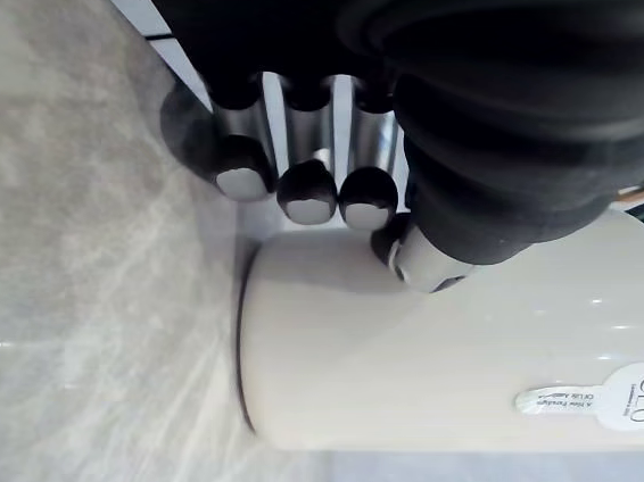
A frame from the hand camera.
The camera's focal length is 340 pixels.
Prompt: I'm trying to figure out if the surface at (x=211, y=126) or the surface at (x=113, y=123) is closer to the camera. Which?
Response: The surface at (x=113, y=123), I think.

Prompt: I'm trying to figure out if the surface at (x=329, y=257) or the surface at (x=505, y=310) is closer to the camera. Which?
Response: The surface at (x=505, y=310), I think.

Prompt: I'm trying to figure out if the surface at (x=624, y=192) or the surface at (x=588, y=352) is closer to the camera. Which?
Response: The surface at (x=588, y=352), I think.

